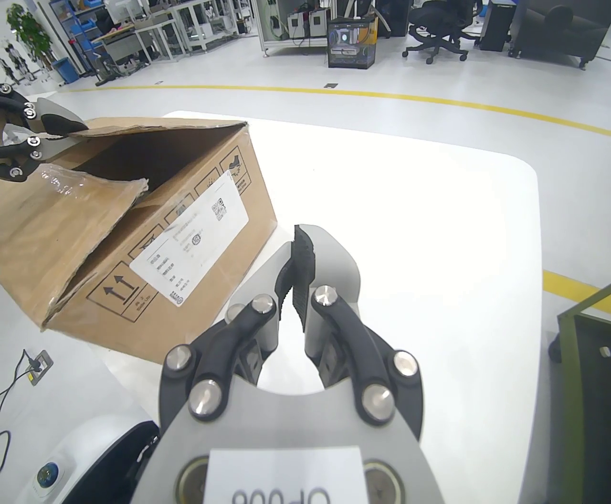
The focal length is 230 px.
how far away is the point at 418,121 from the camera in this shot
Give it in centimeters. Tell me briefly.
The point at 418,121 is at a depth of 160.5 centimetres.
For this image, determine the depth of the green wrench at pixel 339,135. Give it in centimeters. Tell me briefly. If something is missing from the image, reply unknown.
unknown
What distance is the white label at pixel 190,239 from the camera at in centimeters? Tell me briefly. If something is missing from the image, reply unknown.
The white label at pixel 190,239 sits 21.0 centimetres from the camera.
